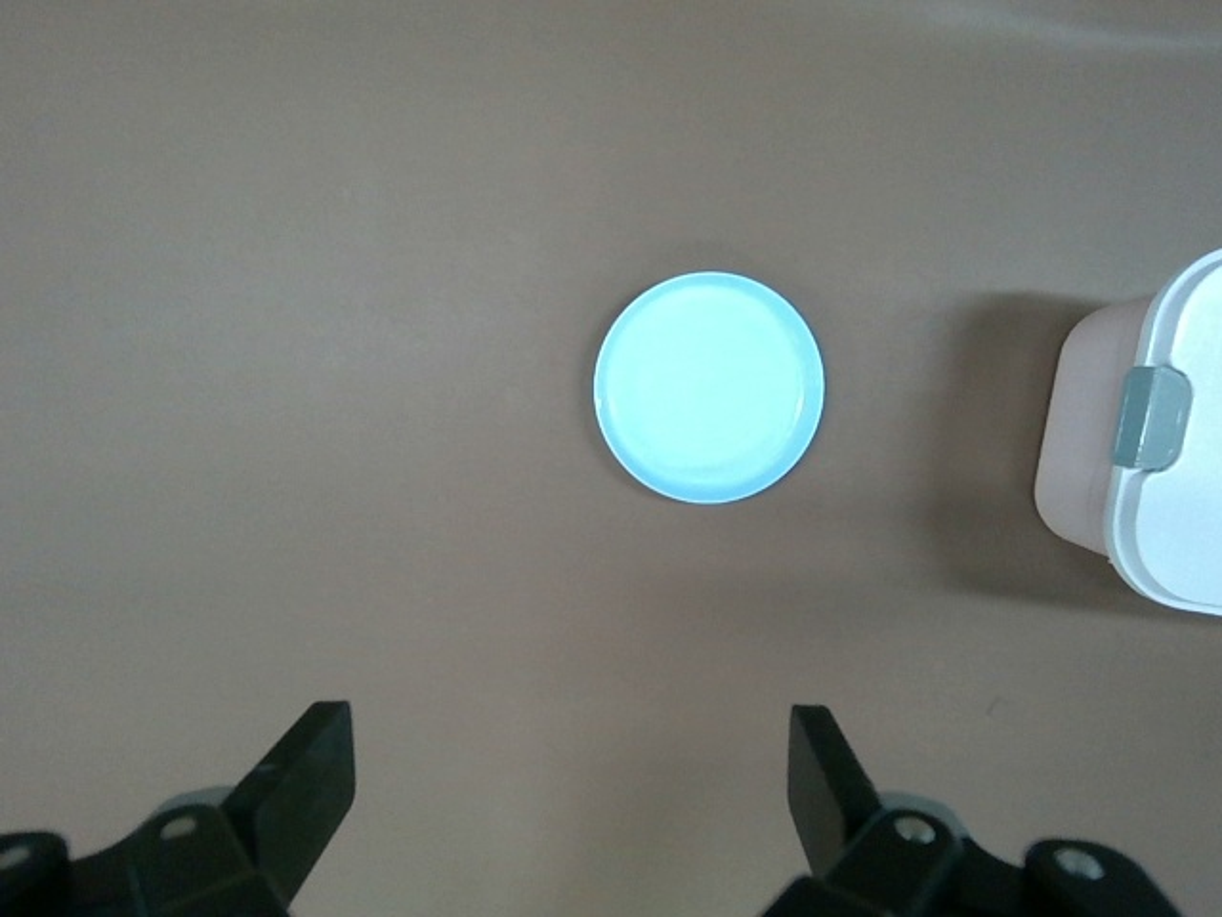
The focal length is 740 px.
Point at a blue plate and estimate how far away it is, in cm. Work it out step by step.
Pixel: (711, 363)
Endpoints: (594, 388), (823, 388)
Size in the image = 823 − 594 = 229 px
Actual size ≈ 18.6 cm
Distance from the camera = focal length × actual size ÷ size in the image = 740 × 18.6 ÷ 229 = 60.1 cm
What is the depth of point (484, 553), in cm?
62.6
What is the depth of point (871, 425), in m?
0.620
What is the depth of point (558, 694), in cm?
63.9
